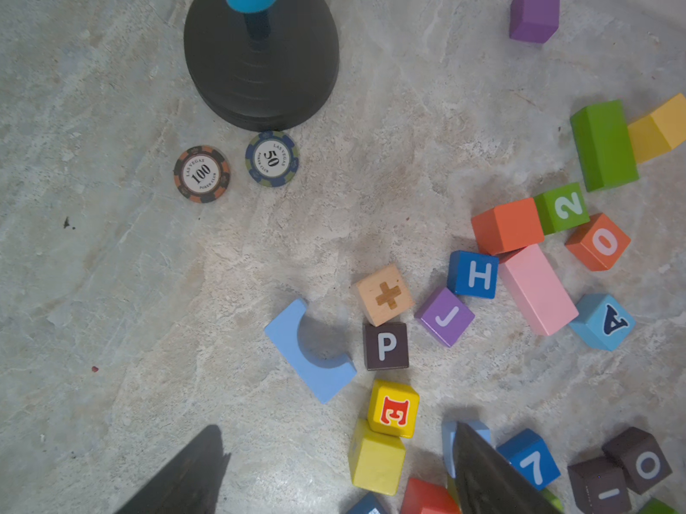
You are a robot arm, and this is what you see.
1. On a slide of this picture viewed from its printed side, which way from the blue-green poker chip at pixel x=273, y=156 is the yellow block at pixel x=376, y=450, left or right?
right
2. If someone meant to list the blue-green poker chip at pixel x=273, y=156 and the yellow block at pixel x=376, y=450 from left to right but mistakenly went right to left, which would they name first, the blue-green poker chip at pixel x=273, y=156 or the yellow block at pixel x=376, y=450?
the yellow block
